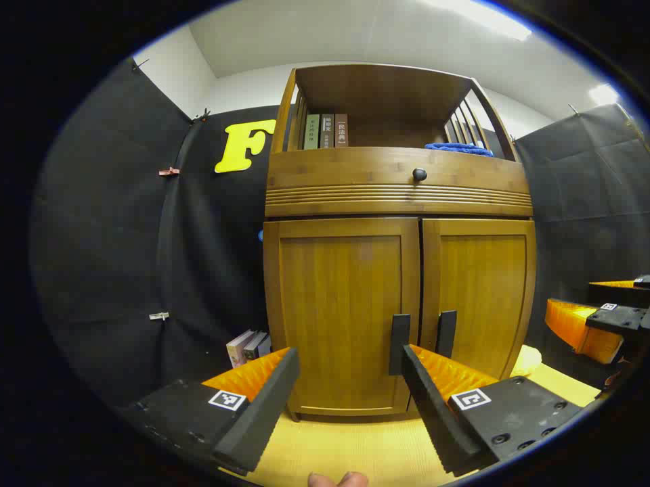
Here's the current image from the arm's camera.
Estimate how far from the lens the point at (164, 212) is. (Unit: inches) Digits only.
29.7

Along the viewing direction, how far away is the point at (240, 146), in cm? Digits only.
86.1

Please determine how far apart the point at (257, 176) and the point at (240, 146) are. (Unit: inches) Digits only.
8.7

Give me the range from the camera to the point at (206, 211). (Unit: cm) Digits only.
82.6

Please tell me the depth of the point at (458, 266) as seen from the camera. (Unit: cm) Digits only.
33.0

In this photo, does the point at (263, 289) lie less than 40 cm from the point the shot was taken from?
no

